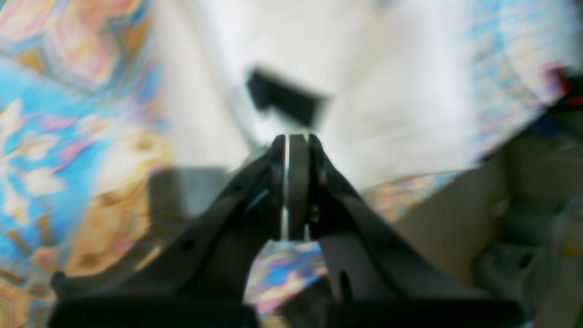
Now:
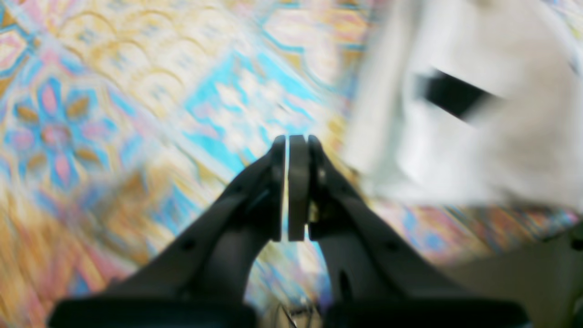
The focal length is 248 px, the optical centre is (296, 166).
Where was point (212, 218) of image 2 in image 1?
on the gripper
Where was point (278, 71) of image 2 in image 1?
[6, 82]
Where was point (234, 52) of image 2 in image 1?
out of view
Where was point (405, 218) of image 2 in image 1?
hidden
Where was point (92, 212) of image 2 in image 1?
out of view
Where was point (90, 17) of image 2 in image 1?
out of view
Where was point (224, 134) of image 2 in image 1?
out of view
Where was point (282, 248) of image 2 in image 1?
hidden
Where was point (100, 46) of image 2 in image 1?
out of view
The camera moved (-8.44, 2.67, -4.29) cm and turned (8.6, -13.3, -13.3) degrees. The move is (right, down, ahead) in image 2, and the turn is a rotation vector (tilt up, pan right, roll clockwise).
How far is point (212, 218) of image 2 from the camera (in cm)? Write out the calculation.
Match in image 1: it moves with the camera, so can't triangulate
Depth by eye ≈ 7.1 cm
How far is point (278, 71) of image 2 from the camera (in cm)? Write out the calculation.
Match in image 1: (6, 82)
Lens distortion: too large to triangulate
Depth by eye ≈ 19.4 cm
